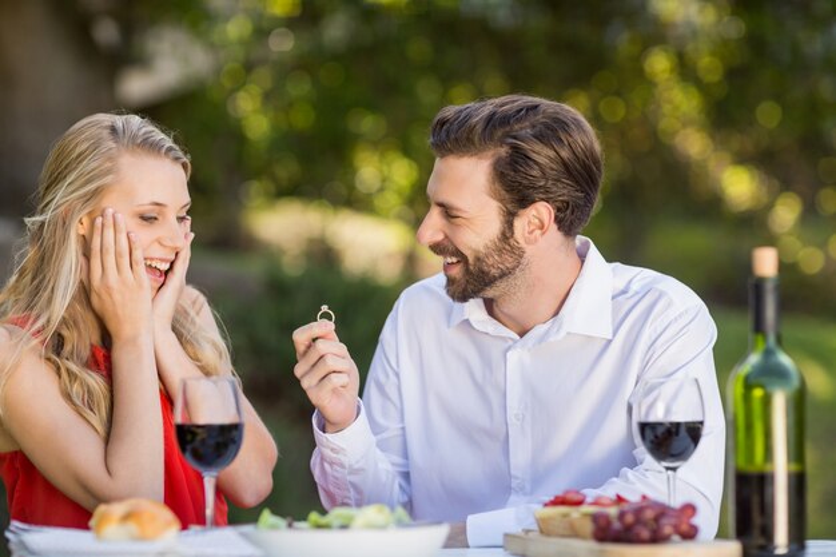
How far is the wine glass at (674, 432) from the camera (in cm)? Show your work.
Opposite edges: (674, 378), (674, 506)
Physical size ≈ 22.8 cm
Size in pixels = 506 - 378 = 128 px
Focal length ≈ 1390 px
Distance from the camera = focal length · physical size / size in pixels = 1390 · 22.8 / 128 = 247.6 cm
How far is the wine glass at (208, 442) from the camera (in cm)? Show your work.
Opposite edges: (192, 378), (211, 526)
Physical size ≈ 26.1 cm
Size in pixels = √((211 - 192)² + (526 - 378)²) = 149 px
Distance from the camera = focal length · physical size / size in pixels = 1390 · 26.1 / 149 = 243.5 cm
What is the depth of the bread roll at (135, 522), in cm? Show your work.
Opposite edges: (89, 523), (180, 523)
Physical size ≈ 15.1 cm
Size in pixels = 180 - 89 = 91 px
Distance from the camera = focal length · physical size / size in pixels = 1390 · 15.1 / 91 = 230.6 cm
